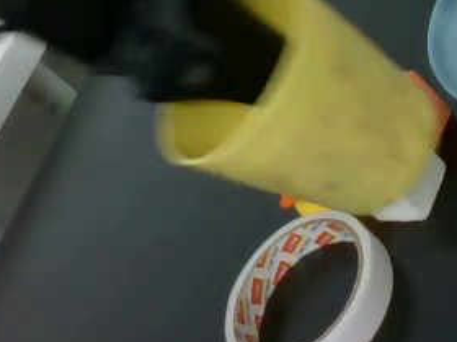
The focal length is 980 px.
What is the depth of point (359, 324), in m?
0.413
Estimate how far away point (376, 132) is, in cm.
38.4
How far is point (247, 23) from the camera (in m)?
0.361
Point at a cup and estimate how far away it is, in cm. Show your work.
Position in the image: (319, 113)
Endpoints: (262, 189), (362, 34)
Span in the image = sqrt((362 - 262)^2 + (189 - 34)^2) = 184 px
Actual span: about 7.2 cm
Distance = focal length * actual span / span in the image = 980 * 7.2 / 184 = 38.3 cm
